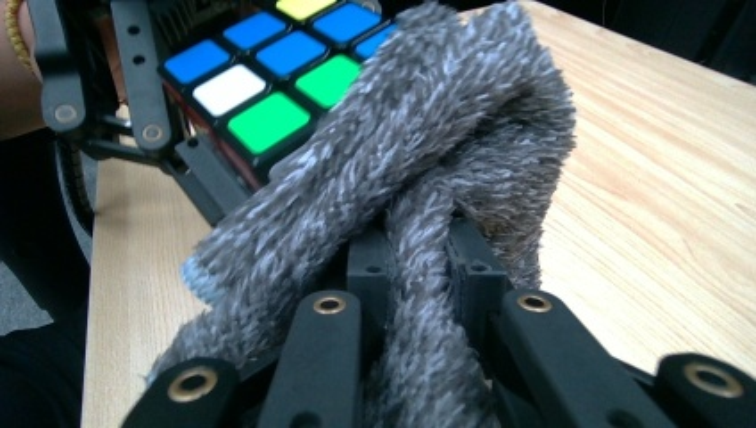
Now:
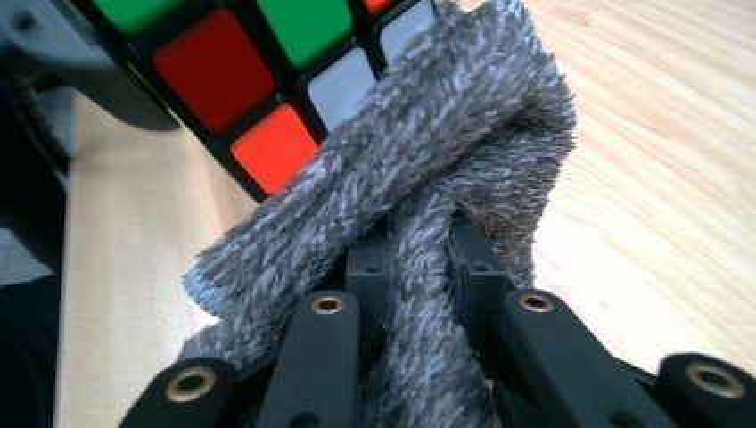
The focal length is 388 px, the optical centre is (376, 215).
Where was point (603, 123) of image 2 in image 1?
[569, 186]
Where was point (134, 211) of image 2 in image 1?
[152, 263]
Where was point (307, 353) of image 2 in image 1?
on the gripper
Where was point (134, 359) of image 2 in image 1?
hidden
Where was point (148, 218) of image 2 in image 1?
[165, 270]
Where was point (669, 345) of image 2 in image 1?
hidden
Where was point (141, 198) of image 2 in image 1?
[159, 252]
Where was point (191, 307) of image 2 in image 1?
hidden
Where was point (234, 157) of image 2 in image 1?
moved
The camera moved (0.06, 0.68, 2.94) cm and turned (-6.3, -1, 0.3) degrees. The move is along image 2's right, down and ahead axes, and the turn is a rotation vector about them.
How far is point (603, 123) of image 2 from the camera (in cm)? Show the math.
Match in image 1: (569, 186)
Lens distortion: small
Without the rotation = (569, 186) rotated by (6.3, 1, -0.3) degrees = (580, 141)
Parallax in x = 580 - 603 = -23 px
Pixels from centre = 580 - 376 = 204 px
Depth = (focal length * move right - pixels from centre * move ahead) / parallax = (388 * 0.06 - 204 * 2.94) / (-23) = (23.28 - 599.76) / (-23) = -576.48 / (-23) = 25.1 cm
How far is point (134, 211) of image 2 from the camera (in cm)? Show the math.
Match in image 1: (152, 263)
Lens distortion: small
Without the rotation = (152, 263) rotated by (6.3, 1, -0.3) degrees = (163, 221)
Parallax in x = 163 - 134 = 29 px
Pixels from centre = 163 - 376 = -213 px
Depth = (focal length * move right - pixels from centre * move ahead) / parallax = (388 * 0.06 - (-213) * 2.94) / 29 = (23.28 - (-626.22)) / 29 = 649.5 / 29 = 22.4 cm
